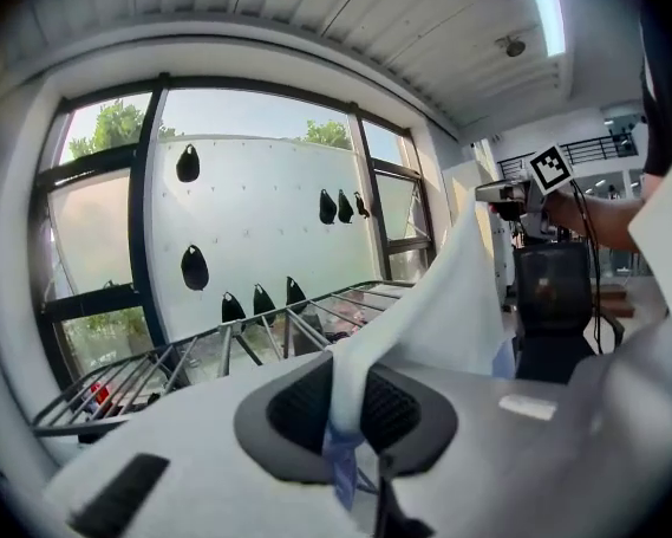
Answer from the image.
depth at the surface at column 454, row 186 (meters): 1.64
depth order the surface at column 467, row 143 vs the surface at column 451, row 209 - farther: surface at column 467, row 143
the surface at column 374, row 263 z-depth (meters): 1.57
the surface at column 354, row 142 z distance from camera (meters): 1.45
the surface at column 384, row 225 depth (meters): 1.53
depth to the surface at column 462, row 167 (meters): 1.50
